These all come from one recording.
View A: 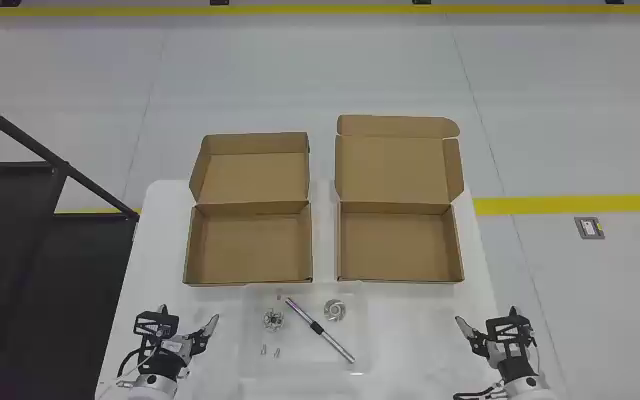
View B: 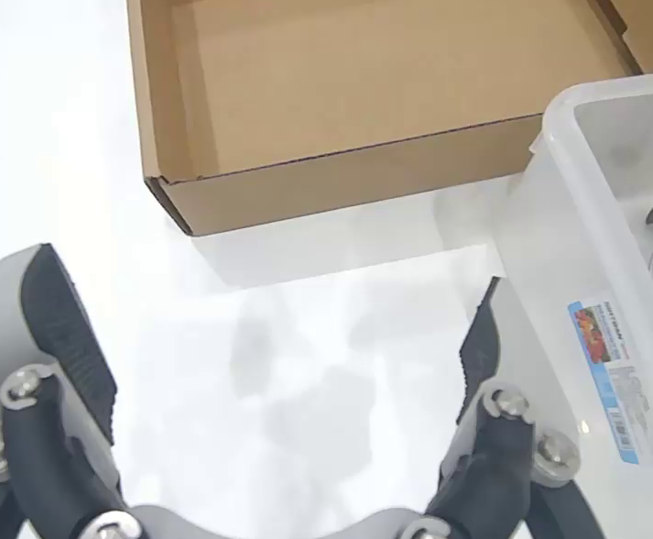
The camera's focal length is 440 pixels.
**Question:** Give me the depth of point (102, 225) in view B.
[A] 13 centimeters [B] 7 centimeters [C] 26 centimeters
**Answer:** C

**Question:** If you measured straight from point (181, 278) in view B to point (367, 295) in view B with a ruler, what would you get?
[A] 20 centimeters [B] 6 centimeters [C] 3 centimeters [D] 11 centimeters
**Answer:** D

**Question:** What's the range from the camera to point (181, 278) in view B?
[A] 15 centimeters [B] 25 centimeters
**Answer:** B

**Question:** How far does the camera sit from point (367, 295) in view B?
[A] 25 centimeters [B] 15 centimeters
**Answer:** A

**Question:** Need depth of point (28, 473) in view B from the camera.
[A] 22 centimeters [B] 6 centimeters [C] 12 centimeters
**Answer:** B

